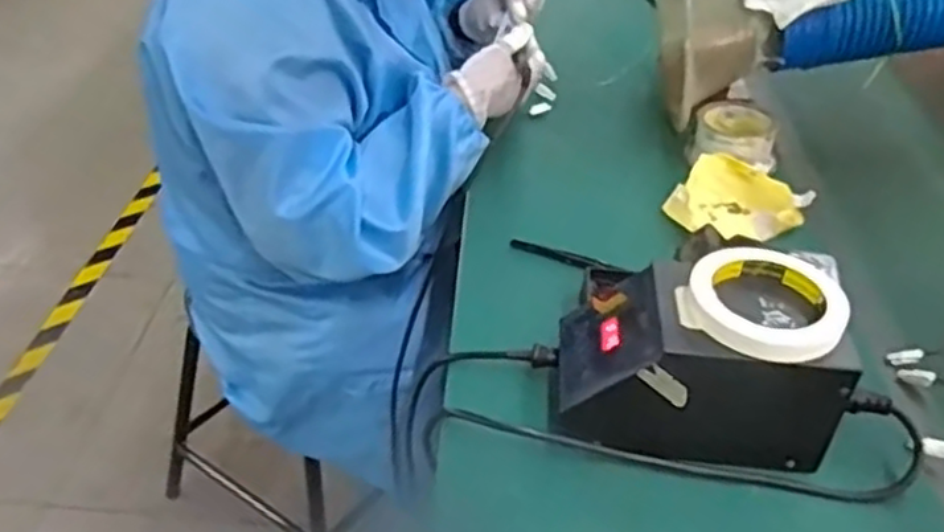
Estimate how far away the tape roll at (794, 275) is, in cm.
57.5
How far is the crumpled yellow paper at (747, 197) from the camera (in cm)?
84.6
